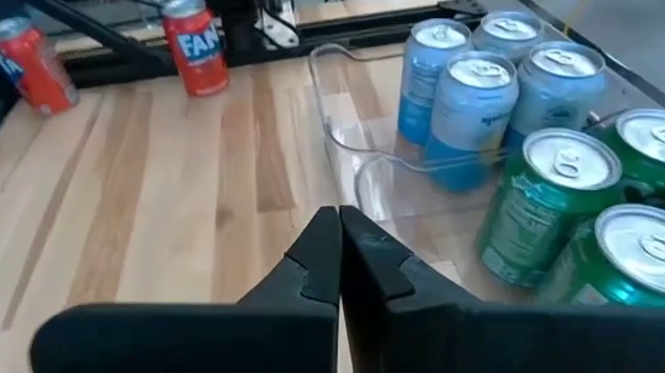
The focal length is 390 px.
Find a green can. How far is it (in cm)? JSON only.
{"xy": [559, 189], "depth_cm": 23.9}
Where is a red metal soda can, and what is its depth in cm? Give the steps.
Pixel: (19, 46)
Edges: (11, 80), (53, 50)
Size in pixels = √((53 - 11)² + (80 - 50)²) = 52 px
Physical size ≈ 6.8 cm
Depth = focal length × physical size / size in pixels = 390 × 6.8 / 52 = 51.0 cm
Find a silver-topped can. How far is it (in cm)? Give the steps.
Pixel: (440, 35)
Edges: (398, 126), (450, 19)
Size in pixels = √((450 - 398)² + (126 - 19)²) = 119 px
Physical size ≈ 12.3 cm
Depth = focal length × physical size / size in pixels = 390 × 12.3 / 119 = 40.3 cm
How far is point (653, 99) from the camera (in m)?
1.766
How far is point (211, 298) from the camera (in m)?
0.341
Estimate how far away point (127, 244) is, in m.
0.391
